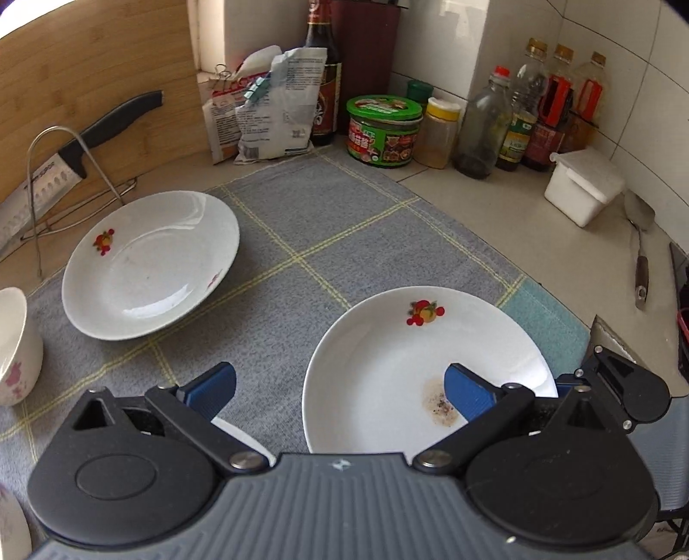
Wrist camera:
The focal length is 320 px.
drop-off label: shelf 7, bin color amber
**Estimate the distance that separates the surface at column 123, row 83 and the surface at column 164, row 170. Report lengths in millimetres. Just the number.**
166

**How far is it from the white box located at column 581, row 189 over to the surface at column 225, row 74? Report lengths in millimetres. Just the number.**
548

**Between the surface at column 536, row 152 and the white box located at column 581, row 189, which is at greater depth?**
surface at column 536, row 152

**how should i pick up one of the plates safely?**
grip it gently by the rim and keep it level, since it could chip or break if it's dropped.

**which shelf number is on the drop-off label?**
shelf 7

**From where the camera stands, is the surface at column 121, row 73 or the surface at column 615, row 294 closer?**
surface at column 121, row 73

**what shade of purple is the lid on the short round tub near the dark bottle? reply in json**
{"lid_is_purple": false, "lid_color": "green"}

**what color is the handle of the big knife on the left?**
the knife's handle is black.

